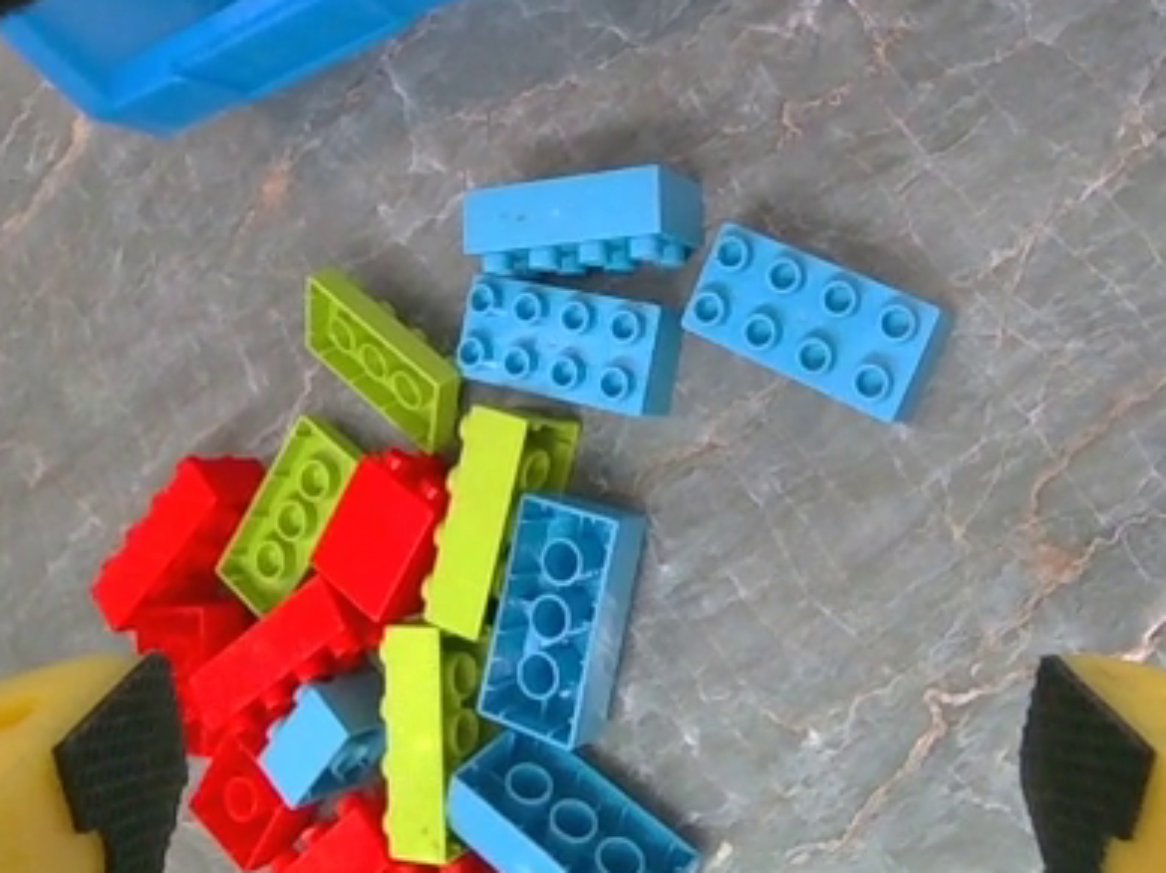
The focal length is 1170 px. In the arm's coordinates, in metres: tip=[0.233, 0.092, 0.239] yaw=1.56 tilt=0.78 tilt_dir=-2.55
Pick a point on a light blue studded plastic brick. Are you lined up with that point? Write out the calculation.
Light blue studded plastic brick: pixel (578, 548)
Spot straight below the gripper: (1043, 539)
Offset right in the picture ≈ -0.119 m
Offset up in the picture ≈ -0.005 m
Picture right, in the arm's axes = (cos(yaw), sin(yaw)) = (cos(1.56), sin(1.56)) = (0.011, 1.000)
Picture up, in the arm's axes = (-sin(yaw), cos(yaw)) = (-1.000, 0.011)
Move = offset right · picture right + offset up · picture up = -0.119 · (0.011, 1.000) + (-0.005) · (-1.000, 0.011) = (0.004, -0.119) m
Target = tip + move = (0.233, 0.092) + (0.004, -0.119) = (0.237, -0.027) m
Length of the move = √(0.004² + (-0.119)²) = 0.119 m
Lined up (within 0.02 m)? 0.119 ≥ 0.02, so no
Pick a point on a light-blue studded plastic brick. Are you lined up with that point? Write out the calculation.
Light-blue studded plastic brick: pixel (533, 808)
Spot straight below the gripper: (1043, 539)
Offset right in the picture ≈ -0.131 m
Offset up in the picture ≈ -0.074 m
Picture right, in the arm's axes = (cos(yaw), sin(yaw)) = (cos(1.56), sin(1.56)) = (0.011, 1.000)
Picture up, in the arm's axes = (-sin(yaw), cos(yaw)) = (-1.000, 0.011)
Move = offset right · picture right + offset up · picture up = -0.131 · (0.011, 1.000) + (-0.074) · (-1.000, 0.011) = (0.073, -0.132) m
Target = tip + move = (0.233, 0.092) + (0.073, -0.132) = (0.306, -0.040) m
Length of the move = √(0.073² + (-0.132)²) = 0.151 m
Lined up (within 0.02 m)? 0.151 ≥ 0.02, so no
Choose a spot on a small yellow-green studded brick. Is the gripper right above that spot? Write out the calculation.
Small yellow-green studded brick: pixel (354, 336)
Spot straight below the gripper: (1043, 539)
Offset right in the picture ≈ -0.203 m
Offset up in the picture ≈ 0.058 m
Picture right, in the arm's axes = (cos(yaw), sin(yaw)) = (cos(1.56), sin(1.56)) = (0.011, 1.000)
Picture up, in the arm's axes = (-sin(yaw), cos(yaw)) = (-1.000, 0.011)
Move = offset right · picture right + offset up · picture up = -0.203 · (0.011, 1.000) + 0.058 · (-1.000, 0.011) = (-0.060, -0.202) m
Target = tip + move = (0.233, 0.092) + (-0.060, -0.202) = (0.173, -0.110) m
Length of the move = √((-0.060)² + (-0.202)²) = 0.211 m
Lined up (within 0.02 m)? 0.211 ≥ 0.02, so no
